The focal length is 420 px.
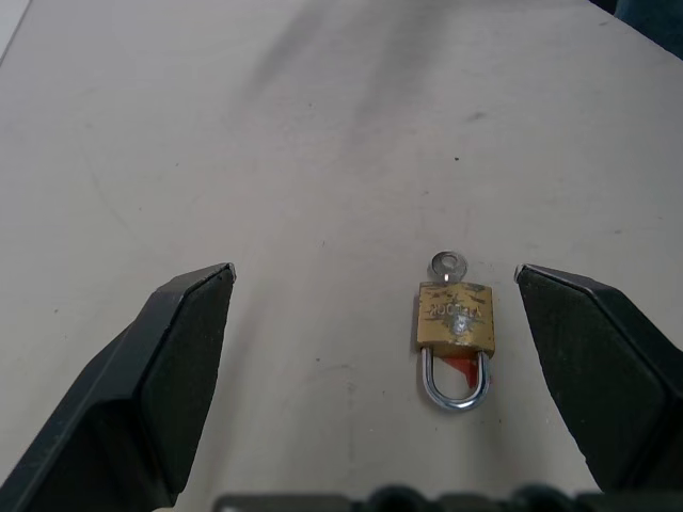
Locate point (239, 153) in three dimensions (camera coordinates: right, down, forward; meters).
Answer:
(-0.047, -0.048, 0.194)

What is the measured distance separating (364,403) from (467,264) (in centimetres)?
6.0

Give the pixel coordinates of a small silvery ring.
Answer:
[447, 264]

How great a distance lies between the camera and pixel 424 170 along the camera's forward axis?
0.574 ft

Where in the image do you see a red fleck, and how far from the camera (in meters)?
(461, 368), 0.125 meters

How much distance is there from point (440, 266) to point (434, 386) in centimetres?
4.3

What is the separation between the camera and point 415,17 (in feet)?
0.839

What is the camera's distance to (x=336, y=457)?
0.114 meters

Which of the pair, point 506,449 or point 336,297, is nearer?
point 506,449

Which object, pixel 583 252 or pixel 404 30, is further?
pixel 404 30

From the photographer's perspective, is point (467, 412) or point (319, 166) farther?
point (319, 166)

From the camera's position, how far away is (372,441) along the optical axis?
4.56 inches

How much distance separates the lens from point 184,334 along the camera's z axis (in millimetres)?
72

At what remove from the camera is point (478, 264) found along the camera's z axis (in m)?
0.146

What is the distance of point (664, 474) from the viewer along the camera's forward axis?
0.060 m

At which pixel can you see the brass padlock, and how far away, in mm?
(458, 323), 126 mm

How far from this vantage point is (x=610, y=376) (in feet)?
0.227

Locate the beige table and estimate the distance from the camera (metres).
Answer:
[321,140], 0.193 metres

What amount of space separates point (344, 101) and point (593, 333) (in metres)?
0.169

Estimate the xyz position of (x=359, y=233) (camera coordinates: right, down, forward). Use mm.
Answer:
(7, -9, 159)

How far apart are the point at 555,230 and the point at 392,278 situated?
0.062 metres
